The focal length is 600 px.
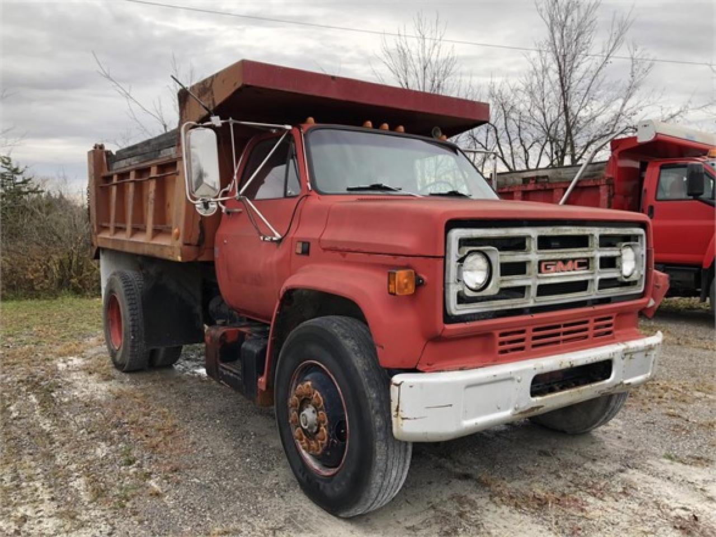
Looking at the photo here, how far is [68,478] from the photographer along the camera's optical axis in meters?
3.74

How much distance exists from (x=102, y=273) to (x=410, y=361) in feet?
19.1

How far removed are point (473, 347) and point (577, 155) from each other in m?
15.1

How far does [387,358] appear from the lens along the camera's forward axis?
113 inches

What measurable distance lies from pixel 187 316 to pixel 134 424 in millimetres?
1347

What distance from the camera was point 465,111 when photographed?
203 inches

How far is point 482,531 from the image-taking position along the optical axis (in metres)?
3.05

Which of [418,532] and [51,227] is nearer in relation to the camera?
[418,532]

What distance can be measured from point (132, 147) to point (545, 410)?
5.21 metres

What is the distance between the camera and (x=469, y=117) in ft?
17.0

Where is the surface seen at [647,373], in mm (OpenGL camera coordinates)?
(1749, -634, -3645)

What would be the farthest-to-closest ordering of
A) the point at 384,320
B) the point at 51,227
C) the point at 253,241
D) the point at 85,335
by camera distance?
1. the point at 51,227
2. the point at 85,335
3. the point at 253,241
4. the point at 384,320

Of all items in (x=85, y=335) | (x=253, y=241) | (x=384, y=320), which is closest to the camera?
(x=384, y=320)

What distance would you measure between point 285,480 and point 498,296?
175 centimetres

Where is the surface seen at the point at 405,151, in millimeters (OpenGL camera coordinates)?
(351, 859, -4422)

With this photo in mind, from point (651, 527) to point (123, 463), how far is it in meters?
3.17

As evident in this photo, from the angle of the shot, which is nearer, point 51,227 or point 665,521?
point 665,521

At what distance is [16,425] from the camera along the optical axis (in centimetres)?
470

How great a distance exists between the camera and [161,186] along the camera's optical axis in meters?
5.52

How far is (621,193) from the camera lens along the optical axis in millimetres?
9688

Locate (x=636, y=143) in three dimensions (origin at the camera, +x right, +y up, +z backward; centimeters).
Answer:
(418, 188, -906)

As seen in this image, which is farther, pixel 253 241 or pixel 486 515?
pixel 253 241

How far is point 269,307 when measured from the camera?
421 centimetres
